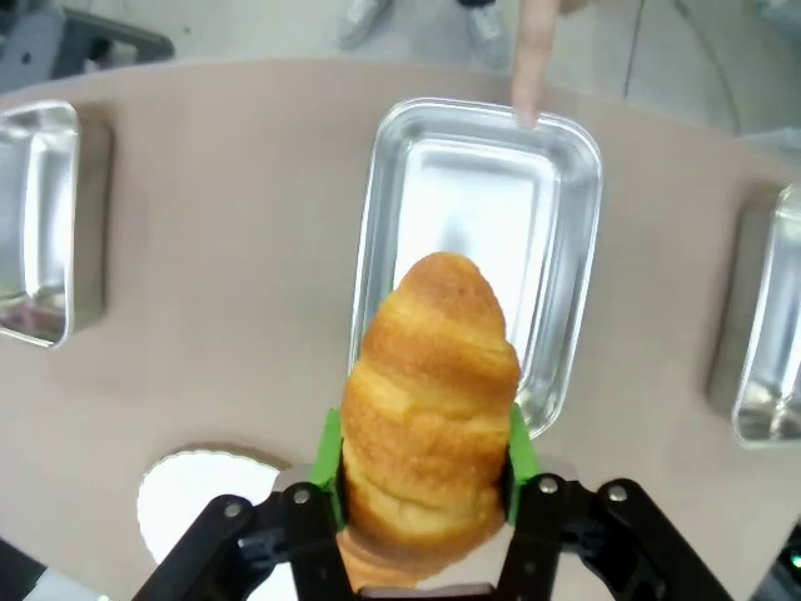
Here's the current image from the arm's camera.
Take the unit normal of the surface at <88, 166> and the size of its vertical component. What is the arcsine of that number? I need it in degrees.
approx. 10 deg

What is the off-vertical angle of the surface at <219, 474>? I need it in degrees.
approx. 79 deg

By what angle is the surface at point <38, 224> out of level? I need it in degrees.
approx. 1 deg

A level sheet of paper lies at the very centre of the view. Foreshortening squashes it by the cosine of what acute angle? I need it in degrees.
approx. 11 deg

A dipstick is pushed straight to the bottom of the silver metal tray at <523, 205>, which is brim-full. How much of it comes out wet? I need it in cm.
approx. 5.5 cm

